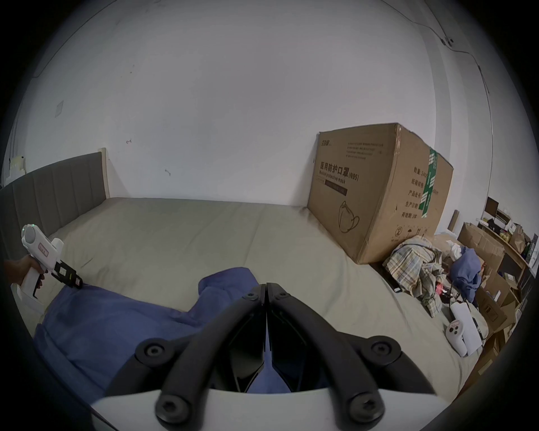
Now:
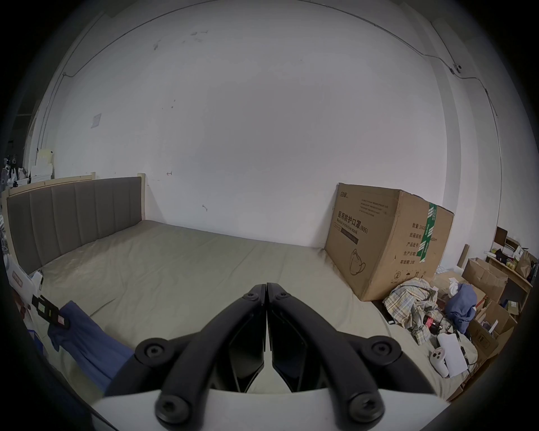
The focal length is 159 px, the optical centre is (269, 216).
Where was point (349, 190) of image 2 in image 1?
[332, 137]
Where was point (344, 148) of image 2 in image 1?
[324, 94]
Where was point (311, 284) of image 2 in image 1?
[294, 247]
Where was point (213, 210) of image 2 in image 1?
[177, 173]
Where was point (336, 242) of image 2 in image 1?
[320, 197]
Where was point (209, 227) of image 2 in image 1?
[174, 194]
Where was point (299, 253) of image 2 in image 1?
[278, 212]
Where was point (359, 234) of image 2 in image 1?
[348, 183]
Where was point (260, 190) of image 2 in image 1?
[227, 144]
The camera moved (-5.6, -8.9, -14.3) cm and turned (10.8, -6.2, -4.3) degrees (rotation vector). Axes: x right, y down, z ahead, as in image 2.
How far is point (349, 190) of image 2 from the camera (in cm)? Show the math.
Same point in image 1: (332, 137)
Lens distortion: too large to triangulate
Estimated depth ≈ 89.1 cm
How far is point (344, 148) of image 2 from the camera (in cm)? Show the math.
Same point in image 1: (324, 94)
Lens distortion: too large to triangulate
Estimated depth ≈ 99.4 cm
